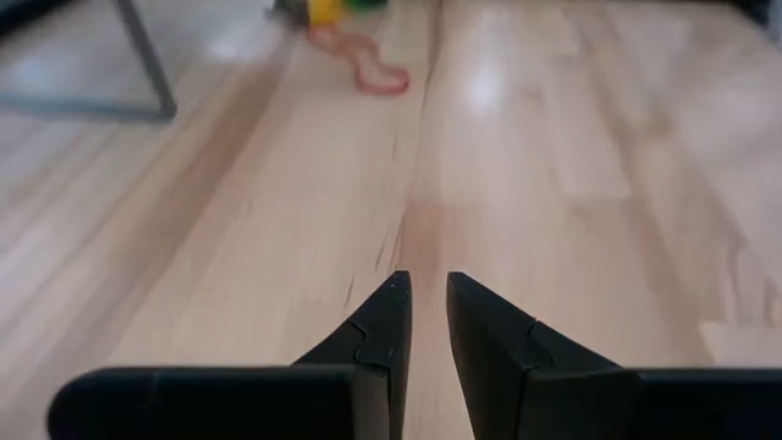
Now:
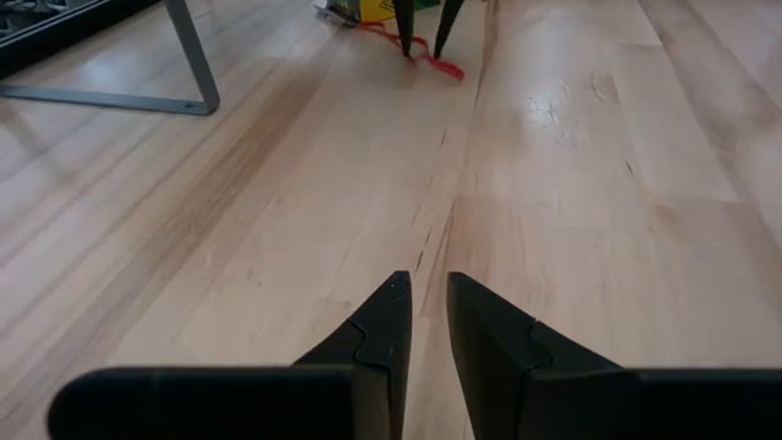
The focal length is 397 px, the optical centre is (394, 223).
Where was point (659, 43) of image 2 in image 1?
[578, 48]
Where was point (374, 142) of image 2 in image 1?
[332, 149]
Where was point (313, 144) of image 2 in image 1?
[275, 152]
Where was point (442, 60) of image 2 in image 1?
[391, 66]
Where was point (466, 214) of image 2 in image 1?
[416, 216]
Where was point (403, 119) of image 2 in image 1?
[358, 125]
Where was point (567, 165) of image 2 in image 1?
[501, 169]
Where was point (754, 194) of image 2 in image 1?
[645, 192]
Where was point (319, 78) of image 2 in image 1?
[275, 82]
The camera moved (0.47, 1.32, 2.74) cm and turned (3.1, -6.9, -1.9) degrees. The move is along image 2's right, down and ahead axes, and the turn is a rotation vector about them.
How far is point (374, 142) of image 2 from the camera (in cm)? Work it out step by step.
Same point in image 1: (332, 149)
Lens distortion: small
Corrected for the turn = (332, 149) rotated by (-3.1, 6.9, 1.9) degrees = (383, 171)
Disparity in y = 171 − 142 = 29 px
Pixels from centre = 171 − 223 = -52 px
Depth = (focal length × move down − pixels from centre × move ahead) / disparity = (397 × 1.32 − (-52) × 2.74) / 29 = (524.04 − (-142.48)) / 29 = 666.52 / 29 = 23.0 cm
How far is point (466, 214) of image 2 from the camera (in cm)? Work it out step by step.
Same point in image 1: (416, 216)
Lens distortion: small
Corrected for the turn = (416, 216) rotated by (-3.1, 6.9, 1.9) degrees = (464, 239)
Disparity in y = 239 − 214 = 25 px
Pixels from centre = 239 − 223 = 16 px
Depth = (focal length × move down − pixels from centre × move ahead) / disparity = (397 × 1.32 − 16 × 2.74) / 25 = (524.04 − 43.84) / 25 = 480.2 / 25 = 19.2 cm
